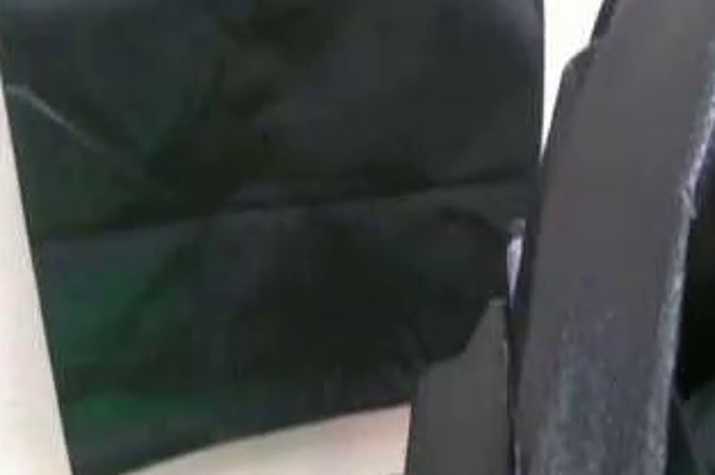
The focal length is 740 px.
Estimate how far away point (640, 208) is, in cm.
9.8
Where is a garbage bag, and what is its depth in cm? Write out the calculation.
Position in the image: (266, 1)
Opposite edges: (13, 149), (540, 74)
Size in pixels = √((540 - 13)² + (149 - 74)²) = 532 px
Actual size ≈ 30.3 cm
Distance from the camera = focal length · actual size / size in pixels = 740 · 30.3 / 532 = 42.1 cm
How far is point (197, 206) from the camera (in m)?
0.420
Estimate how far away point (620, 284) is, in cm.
9.5
